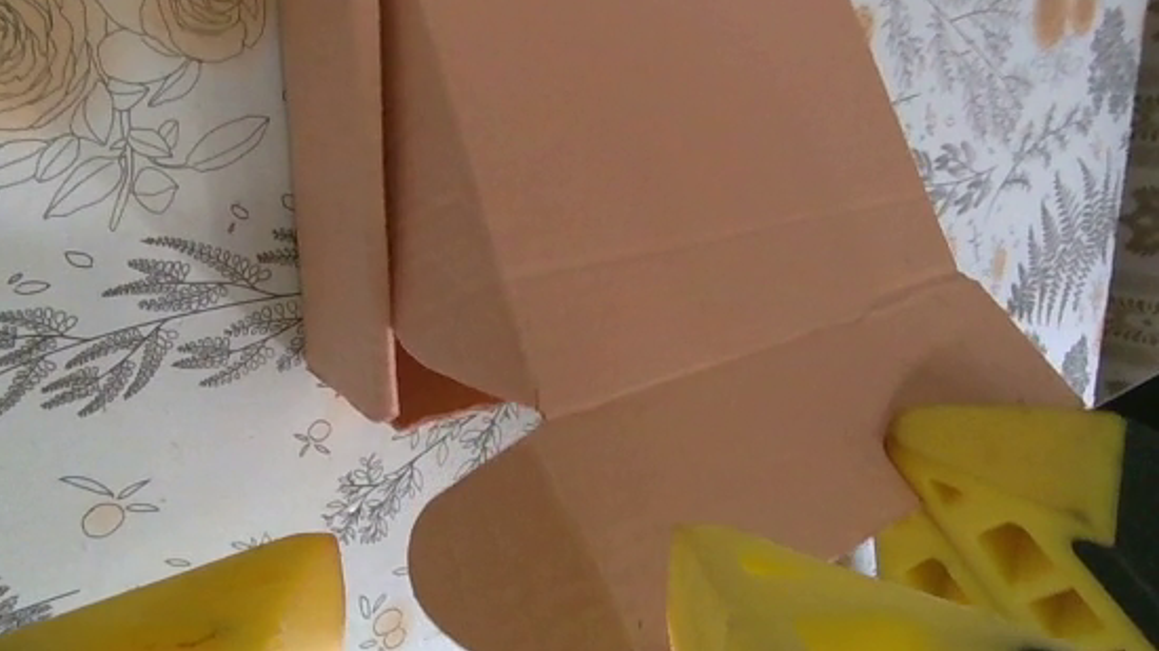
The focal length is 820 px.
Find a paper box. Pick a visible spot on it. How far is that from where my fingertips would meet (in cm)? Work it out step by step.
Where the fingertips would meet: at (507, 569), depth ≈ 9.4 cm
Paper box: at (607, 184), depth ≈ 15.6 cm
Ahead = object depth − fingertip depth = 15.6 − 9.4 = 6.2 cm
Right of the fingertips ≈ 2.0 cm
Down from the fingertips ≈ -5.0 cm
Straight-line distance = √(ahead² + right² + down²) = √(6.2² + 2.0² + (-5.0)²) = 8.2 cm
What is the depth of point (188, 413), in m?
0.187
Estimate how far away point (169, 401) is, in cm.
18.3
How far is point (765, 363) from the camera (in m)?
0.160
